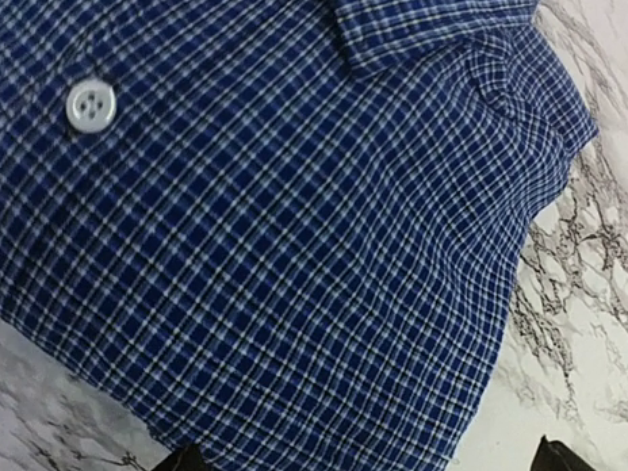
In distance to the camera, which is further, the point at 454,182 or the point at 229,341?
the point at 454,182

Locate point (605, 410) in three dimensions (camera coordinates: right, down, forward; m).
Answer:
(0.180, 0.112, 0.230)

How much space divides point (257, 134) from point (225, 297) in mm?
42

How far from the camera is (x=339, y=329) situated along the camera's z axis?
12.5 centimetres

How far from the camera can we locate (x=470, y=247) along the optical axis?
0.157 metres

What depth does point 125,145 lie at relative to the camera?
103mm

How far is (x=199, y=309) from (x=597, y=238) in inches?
9.47

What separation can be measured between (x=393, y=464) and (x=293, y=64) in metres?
0.124

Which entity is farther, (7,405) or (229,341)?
(7,405)

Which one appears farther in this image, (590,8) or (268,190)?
(590,8)

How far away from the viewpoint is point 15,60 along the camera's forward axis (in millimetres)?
92

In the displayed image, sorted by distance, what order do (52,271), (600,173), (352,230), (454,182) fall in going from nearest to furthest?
1. (52,271)
2. (352,230)
3. (454,182)
4. (600,173)

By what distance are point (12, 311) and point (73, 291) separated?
0.020 metres

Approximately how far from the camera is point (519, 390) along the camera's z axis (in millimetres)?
207

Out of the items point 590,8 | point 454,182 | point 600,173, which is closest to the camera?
point 454,182

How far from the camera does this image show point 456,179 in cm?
14.7

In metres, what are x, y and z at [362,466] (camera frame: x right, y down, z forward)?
(0.013, 0.070, 0.125)

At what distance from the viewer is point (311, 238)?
0.120 meters

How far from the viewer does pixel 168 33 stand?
109mm

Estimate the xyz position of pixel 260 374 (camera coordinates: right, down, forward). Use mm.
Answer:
(-14, 36, 114)

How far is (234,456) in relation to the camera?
4.40 inches

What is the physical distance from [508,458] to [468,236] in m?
0.132

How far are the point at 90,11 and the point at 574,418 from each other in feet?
0.958
